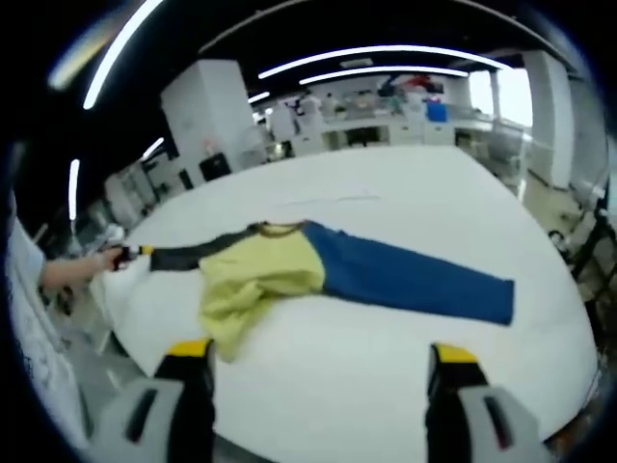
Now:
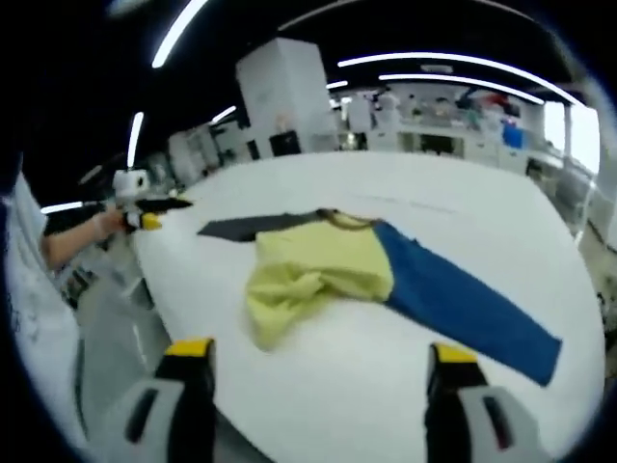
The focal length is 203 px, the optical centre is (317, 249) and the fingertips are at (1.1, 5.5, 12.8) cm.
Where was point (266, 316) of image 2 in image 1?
[220, 331]
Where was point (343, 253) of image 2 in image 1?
[277, 259]
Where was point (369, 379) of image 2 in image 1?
[325, 363]
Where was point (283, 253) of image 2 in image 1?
[224, 271]
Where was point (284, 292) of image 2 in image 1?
[230, 306]
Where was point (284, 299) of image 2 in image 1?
[232, 311]
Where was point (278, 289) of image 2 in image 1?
[224, 305]
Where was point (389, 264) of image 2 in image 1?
[320, 258]
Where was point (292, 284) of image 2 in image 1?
[235, 296]
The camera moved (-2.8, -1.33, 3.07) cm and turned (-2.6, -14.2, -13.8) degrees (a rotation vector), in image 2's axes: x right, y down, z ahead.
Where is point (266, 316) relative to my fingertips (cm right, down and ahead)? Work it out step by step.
Match in image 1: (220, 331)
Lens distortion: too large to triangulate
Estimated depth ≈ 23.7 cm
Right of the camera ≈ -6.3 cm
Down from the camera ≈ 8.4 cm
Offset = (right, down, depth) − fingertips = (-6.3, 8.4, 23.7) − (1.1, 5.5, 12.8) = (-7.4, 2.9, 10.9) cm
Between the fingers? no
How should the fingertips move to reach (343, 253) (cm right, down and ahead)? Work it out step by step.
Match in image 1: (277, 259)
Lens distortion: small
With the camera's turn undone = (277, 259) rotated by (2.6, 14.2, 13.8) degrees = (327, 246)
Parallax in x = 327 − 343 = -16 px
Pixels from centre = 327 − 317 = 10 px
Depth = (focal length × move right − pixels from centre × move ahead) ÷ parallax = (203 × (-2.8) − 10 × 3.07) ÷ (-16) = (-568.4 − 30.7) ÷ (-16) = -599.1 ÷ (-16) = 37.4 cm
Right of the camera = (x − centre x) × depth ÷ focal length = (343 − 317) × 37.4 ÷ 203 = 4.8 cm
Down from the camera = (y − centre y) × depth ÷ focal length = (253 − 249) × 37.4 ÷ 203 = 0.7 cm
Offset = (right, down, depth) − fingertips = (4.8, 0.7, 37.4) − (1.1, 5.5, 12.8) = (3.7, -4.8, 24.6) cm
Between the fingers? no
